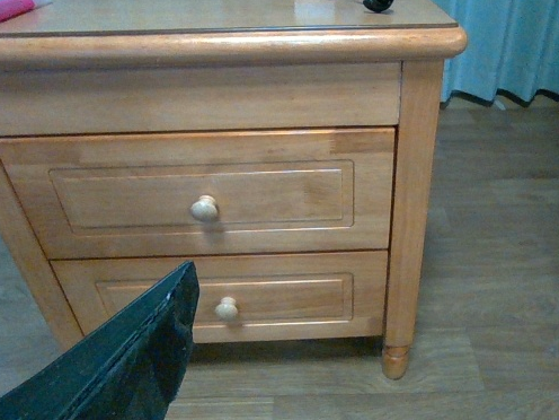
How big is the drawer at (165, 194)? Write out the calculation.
Real span ≈ 37.0 cm
Endpoints: (20, 198), (391, 188)
Span in the image = √((391 − 20)² + (198 − 188)²) = 371 px
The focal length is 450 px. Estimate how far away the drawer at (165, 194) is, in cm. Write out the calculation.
Distance from the camera = focal length × real span / span in the image = 450 × 37.0 / 371 = 44.9 cm
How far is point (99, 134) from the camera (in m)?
0.415
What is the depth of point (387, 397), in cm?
61.4
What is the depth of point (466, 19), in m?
1.384
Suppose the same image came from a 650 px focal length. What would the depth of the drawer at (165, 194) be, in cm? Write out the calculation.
Distance from the camera = focal length × real span / span in the image = 650 × 37.0 / 371 = 64.8 cm
